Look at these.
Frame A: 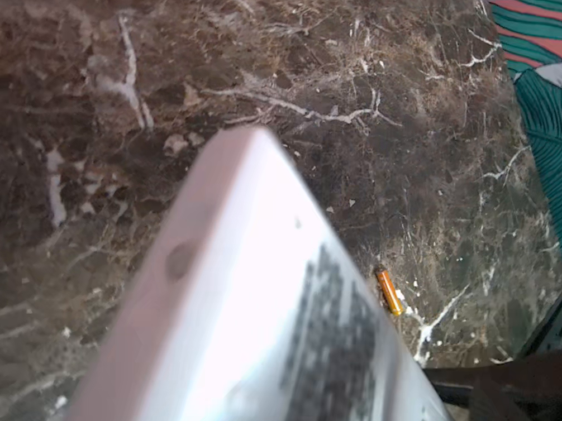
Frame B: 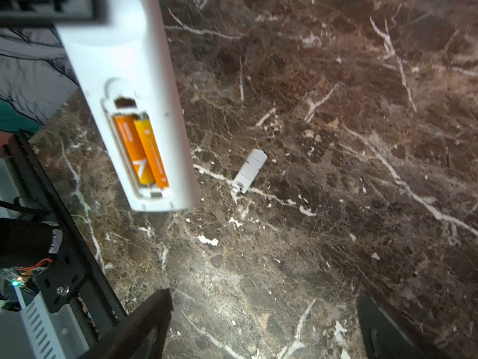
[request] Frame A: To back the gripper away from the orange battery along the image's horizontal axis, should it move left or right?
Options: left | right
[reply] left
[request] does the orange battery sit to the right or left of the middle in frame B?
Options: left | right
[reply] left
